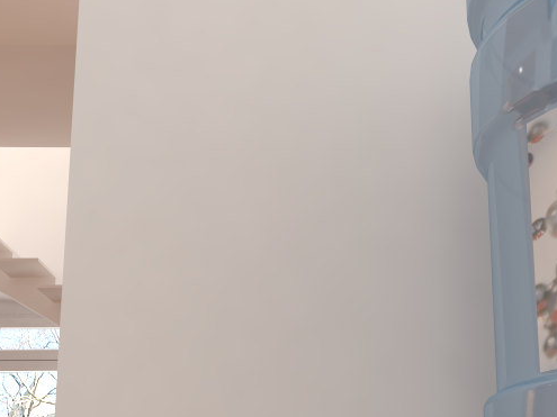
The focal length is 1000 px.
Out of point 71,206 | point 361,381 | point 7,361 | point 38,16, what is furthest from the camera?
point 7,361

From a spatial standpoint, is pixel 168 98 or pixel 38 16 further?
pixel 38 16

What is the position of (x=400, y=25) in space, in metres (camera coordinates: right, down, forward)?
(0.13, -0.19, 1.04)

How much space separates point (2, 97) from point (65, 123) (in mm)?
458

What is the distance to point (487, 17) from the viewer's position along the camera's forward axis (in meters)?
0.74

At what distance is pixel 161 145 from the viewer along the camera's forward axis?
100cm

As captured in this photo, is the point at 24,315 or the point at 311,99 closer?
the point at 311,99

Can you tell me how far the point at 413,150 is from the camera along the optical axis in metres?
1.00

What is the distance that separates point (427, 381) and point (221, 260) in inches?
9.0

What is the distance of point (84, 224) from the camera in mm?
982

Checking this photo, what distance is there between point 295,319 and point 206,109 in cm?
23

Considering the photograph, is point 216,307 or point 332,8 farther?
point 332,8

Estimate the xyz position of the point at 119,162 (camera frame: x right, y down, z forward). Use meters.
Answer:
(-0.15, -0.04, 1.00)

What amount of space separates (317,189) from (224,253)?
111 millimetres

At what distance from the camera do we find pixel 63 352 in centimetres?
94

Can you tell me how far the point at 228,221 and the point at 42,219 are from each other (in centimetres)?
697

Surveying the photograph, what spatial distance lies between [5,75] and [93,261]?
15.9 ft

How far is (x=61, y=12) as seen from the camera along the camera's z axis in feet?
13.3

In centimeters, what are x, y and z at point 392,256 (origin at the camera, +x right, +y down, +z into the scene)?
(11, 5, 96)

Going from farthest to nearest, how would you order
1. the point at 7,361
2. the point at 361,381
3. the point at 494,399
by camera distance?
the point at 7,361 → the point at 361,381 → the point at 494,399

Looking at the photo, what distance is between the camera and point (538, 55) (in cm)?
64

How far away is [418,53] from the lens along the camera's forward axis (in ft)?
3.37

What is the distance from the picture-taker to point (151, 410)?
0.93m
